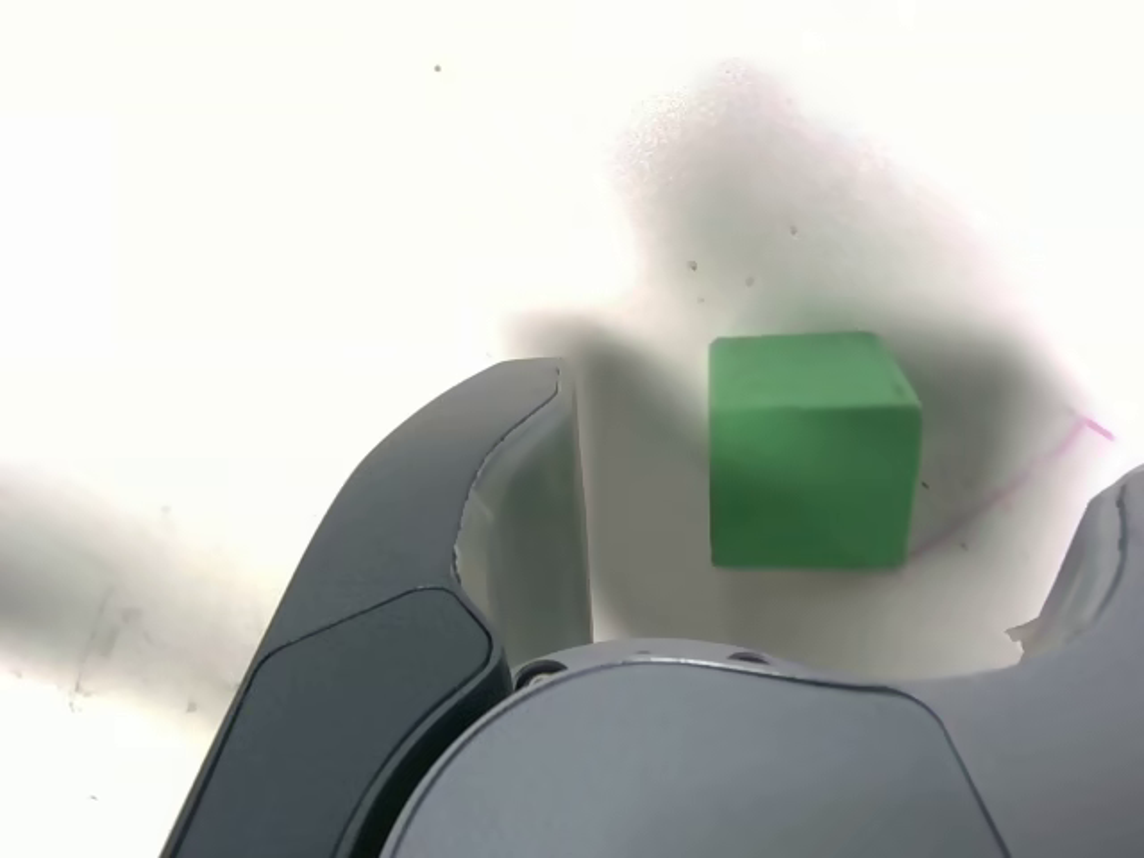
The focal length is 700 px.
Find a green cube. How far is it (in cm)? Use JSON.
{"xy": [814, 451], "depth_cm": 13.8}
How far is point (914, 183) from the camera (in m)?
0.15
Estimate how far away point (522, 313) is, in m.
0.18
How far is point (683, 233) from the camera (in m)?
0.16
